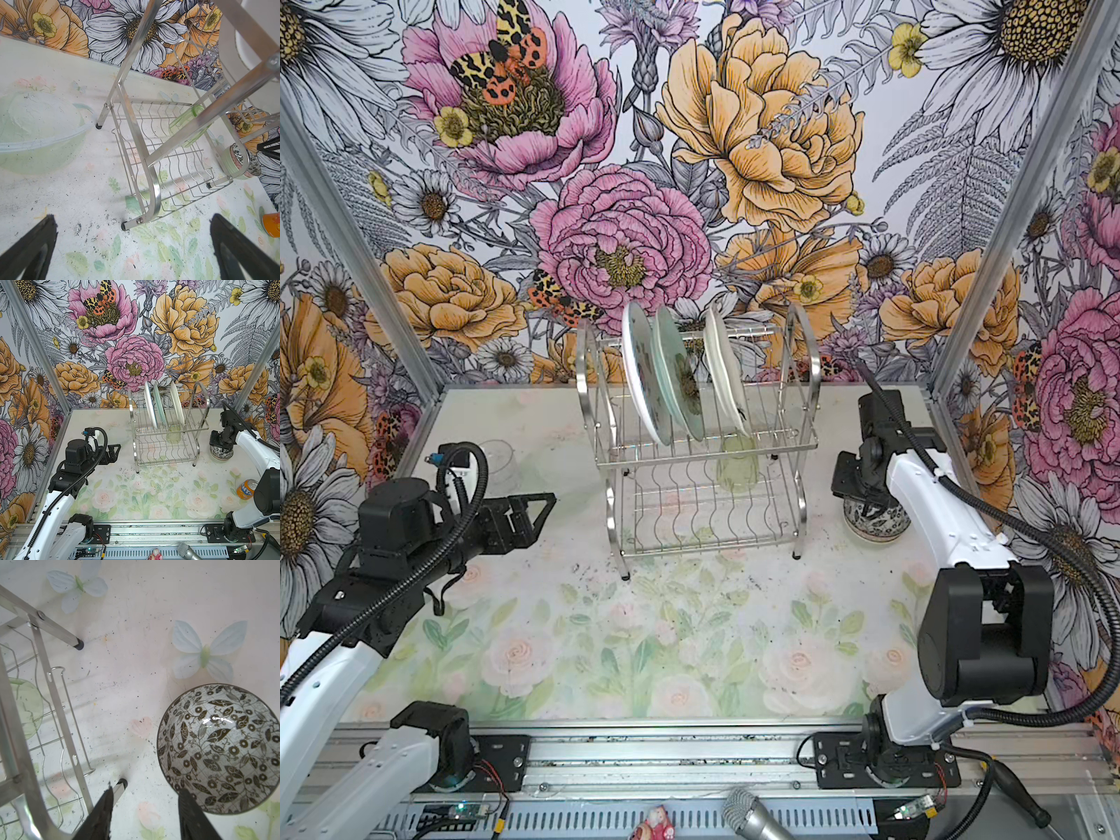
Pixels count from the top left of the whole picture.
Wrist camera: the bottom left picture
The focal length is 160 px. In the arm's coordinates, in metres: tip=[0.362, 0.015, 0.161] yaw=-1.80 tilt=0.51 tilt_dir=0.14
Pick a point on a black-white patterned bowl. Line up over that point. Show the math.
Black-white patterned bowl: pixel (222, 749)
Spot straight below the gripper: (158, 760)
Gap right in the image ≈ 0.074 m
Gap up in the image ≈ 0.004 m
Image right, in the arm's axes = (cos(yaw), sin(yaw)) = (cos(-1.80), sin(-1.80)) = (-0.227, -0.974)
Image up, in the arm's axes = (-sin(yaw), cos(yaw)) = (0.974, -0.227)
Move = gap right × image right + gap up × image up = 0.074 × (-0.227, -0.974) + 0.004 × (0.974, -0.227) = (-0.013, -0.073) m
New position = tip + move = (0.362, 0.015) + (-0.013, -0.073) = (0.349, -0.058) m
Distance to move = √((-0.013)² + (-0.073)²) = 0.074 m
Lined up before the move (within 0.02 m)? 0.074 ≥ 0.02, so no
